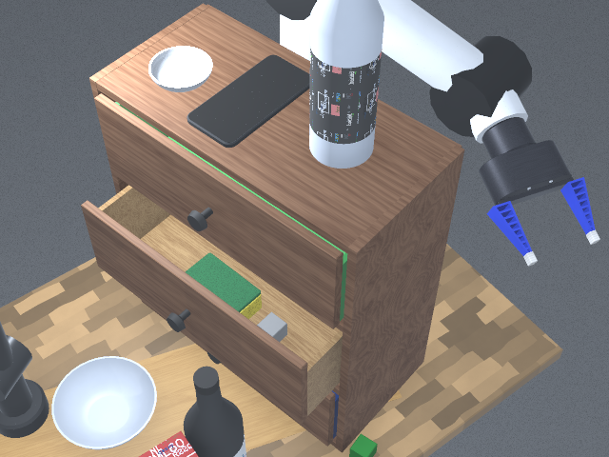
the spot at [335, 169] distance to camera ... 1.051 m
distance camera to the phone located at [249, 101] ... 1.114 m
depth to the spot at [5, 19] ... 2.981 m
